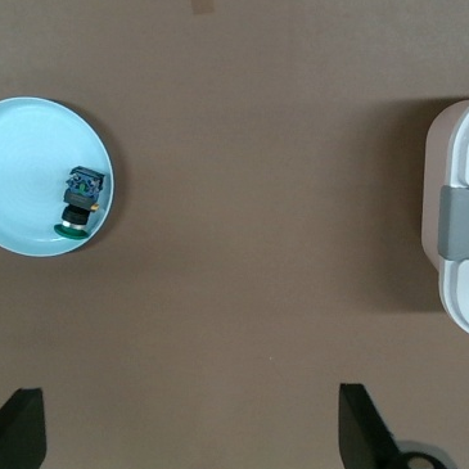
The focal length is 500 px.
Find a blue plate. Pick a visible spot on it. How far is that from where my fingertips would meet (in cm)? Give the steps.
Where the fingertips would meet: pixel (195, 394), depth ≈ 16.4 cm
Blue plate: pixel (18, 149), depth ≈ 57.7 cm
Forward = object depth - fingertip depth = 57.7 - 16.4 = 41.3 cm
Right of the fingertips ≈ -23.1 cm
Down from the fingertips ≈ -12.8 cm
Straight-line distance = √(forward² + right² + down²) = √(41.3² + (-23.1)² + (-12.8)²) = 49.0 cm
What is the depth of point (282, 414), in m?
0.651
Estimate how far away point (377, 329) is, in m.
0.617
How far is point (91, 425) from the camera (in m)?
0.666
